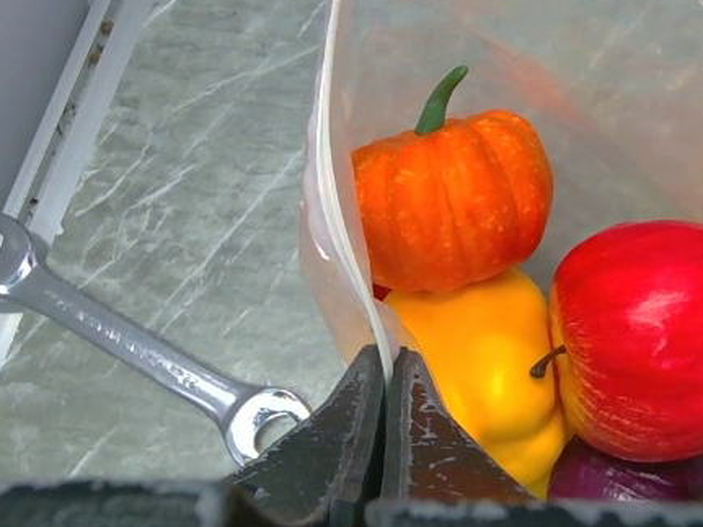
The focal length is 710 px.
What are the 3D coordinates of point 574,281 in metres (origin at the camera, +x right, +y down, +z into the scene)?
(0.071, 0.006, 0.216)

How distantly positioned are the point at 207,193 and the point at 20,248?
10.1 centimetres

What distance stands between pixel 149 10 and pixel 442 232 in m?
0.302

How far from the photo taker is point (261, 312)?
1.222 ft

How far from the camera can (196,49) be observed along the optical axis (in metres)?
0.425

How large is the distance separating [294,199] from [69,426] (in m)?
0.162

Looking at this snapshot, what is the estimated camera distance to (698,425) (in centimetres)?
19.4

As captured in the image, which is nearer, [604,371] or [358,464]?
[358,464]

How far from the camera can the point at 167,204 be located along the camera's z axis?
39.7cm

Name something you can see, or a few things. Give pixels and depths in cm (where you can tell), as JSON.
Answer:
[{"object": "orange pumpkin", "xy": [450, 198], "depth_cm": 22.7}, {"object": "yellow pepper", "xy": [478, 358], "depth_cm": 22.9}, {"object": "purple onion", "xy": [641, 473], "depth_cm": 21.5}, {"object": "red tomato", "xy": [671, 338], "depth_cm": 19.3}, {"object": "whitish zipper", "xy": [336, 216]}, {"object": "wrench", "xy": [111, 333], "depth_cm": 37.2}]

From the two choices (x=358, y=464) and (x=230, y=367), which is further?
(x=230, y=367)

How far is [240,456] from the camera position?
13.58 inches

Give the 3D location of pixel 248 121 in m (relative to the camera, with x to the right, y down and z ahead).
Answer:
(-0.057, -0.080, 0.408)

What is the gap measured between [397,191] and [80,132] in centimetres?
26.0

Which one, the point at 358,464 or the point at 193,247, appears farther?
the point at 193,247

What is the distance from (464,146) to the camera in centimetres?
23.1

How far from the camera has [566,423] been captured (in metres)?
0.231

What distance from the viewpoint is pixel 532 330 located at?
0.767ft
